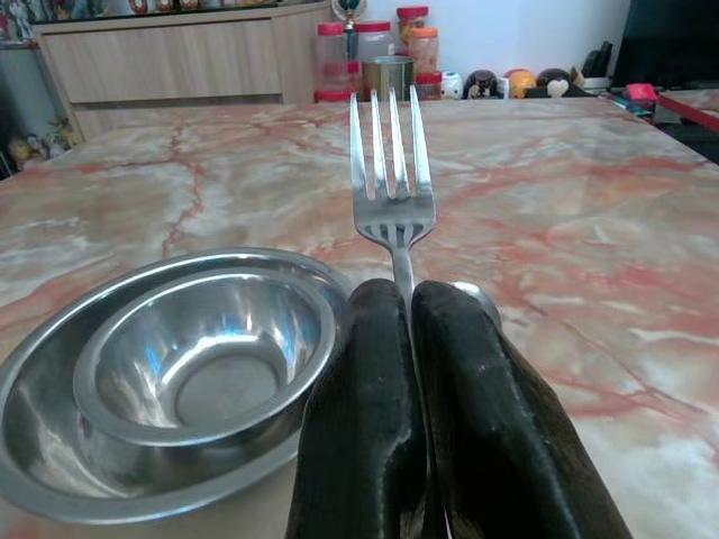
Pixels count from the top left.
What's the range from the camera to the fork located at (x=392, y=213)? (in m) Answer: about 0.134 metres
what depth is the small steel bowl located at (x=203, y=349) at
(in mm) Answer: about 260 millimetres
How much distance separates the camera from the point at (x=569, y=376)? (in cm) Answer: about 24.5 centimetres
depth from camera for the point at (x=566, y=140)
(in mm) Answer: about 602 millimetres
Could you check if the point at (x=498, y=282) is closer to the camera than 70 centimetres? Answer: yes
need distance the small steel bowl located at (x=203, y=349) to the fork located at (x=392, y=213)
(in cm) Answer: about 17.3 centimetres
